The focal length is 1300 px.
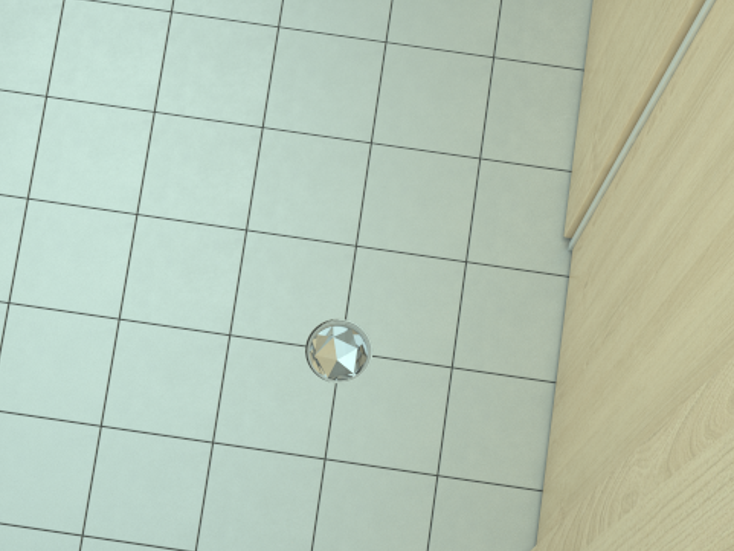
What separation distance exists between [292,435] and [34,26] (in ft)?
4.82

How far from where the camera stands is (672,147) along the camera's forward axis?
10.1ft

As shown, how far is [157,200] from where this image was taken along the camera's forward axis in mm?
3978

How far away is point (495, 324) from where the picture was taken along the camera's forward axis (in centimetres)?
392

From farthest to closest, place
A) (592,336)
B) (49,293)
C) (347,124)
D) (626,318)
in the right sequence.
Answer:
(347,124)
(49,293)
(592,336)
(626,318)

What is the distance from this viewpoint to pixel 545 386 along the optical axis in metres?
3.85

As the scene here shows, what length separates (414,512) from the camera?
12.0 ft

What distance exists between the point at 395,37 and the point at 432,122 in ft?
0.95

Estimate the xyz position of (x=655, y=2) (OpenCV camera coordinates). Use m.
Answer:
(0.66, -0.60, 3.43)

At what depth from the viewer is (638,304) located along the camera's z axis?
3069 millimetres

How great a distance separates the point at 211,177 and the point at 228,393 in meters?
0.65

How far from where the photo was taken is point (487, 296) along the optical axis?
395 cm

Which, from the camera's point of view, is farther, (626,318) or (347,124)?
(347,124)

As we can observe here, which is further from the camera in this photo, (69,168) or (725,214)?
(69,168)

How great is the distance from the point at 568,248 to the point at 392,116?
65 cm

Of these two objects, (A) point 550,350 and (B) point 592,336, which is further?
(A) point 550,350

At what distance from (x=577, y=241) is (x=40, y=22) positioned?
67.6 inches

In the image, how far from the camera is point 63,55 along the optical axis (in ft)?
13.6

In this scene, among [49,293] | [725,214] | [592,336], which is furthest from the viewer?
[49,293]

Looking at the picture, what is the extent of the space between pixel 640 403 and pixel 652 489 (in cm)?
38

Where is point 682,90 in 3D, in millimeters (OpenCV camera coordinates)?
(669, -367, 3096)

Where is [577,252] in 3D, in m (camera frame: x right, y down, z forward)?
(0.59, -0.05, 3.93)

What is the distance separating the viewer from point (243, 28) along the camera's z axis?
4222 millimetres
